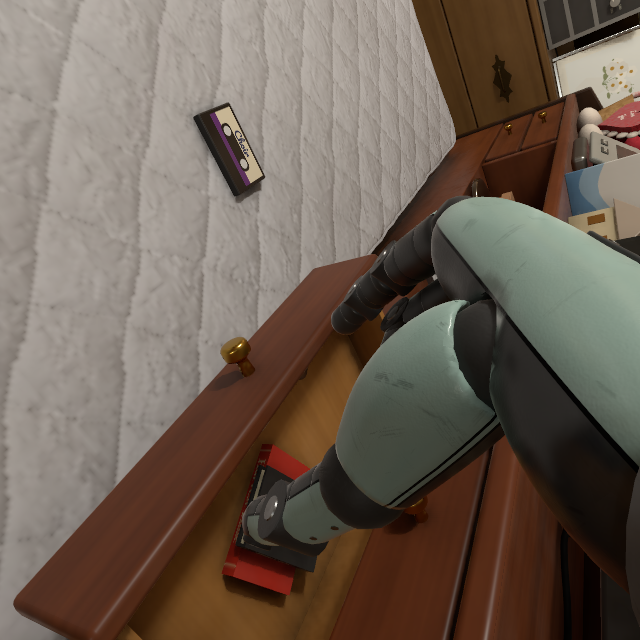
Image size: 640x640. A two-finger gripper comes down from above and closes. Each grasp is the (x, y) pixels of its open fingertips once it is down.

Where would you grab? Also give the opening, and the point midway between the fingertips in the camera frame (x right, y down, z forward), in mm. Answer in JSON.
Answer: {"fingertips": [[243, 126], [257, 194]], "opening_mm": 89, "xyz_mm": [-90, -207, 615]}

